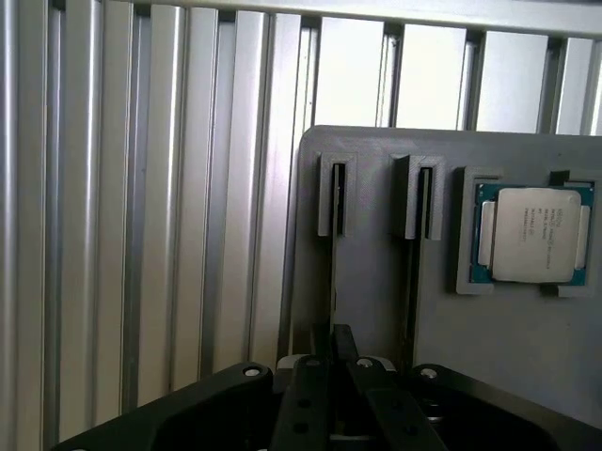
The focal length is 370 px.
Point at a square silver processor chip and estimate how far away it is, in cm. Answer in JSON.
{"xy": [536, 235], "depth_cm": 16.1}
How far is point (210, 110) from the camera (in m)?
0.178
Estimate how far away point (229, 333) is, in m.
0.186
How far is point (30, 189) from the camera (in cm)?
18.0
